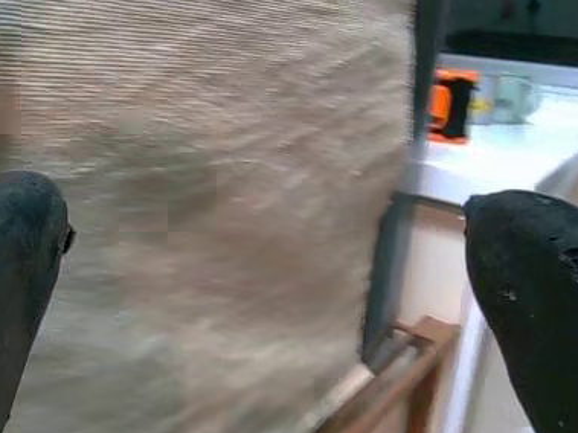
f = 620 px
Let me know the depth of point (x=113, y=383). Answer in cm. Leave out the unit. 24.7
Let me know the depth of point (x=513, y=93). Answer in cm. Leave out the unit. 92.2
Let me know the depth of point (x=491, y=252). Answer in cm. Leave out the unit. 9.7
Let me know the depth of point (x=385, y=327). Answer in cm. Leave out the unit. 52.4
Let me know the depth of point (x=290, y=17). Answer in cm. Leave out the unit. 27.9
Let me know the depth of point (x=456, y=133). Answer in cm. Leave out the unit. 73.2
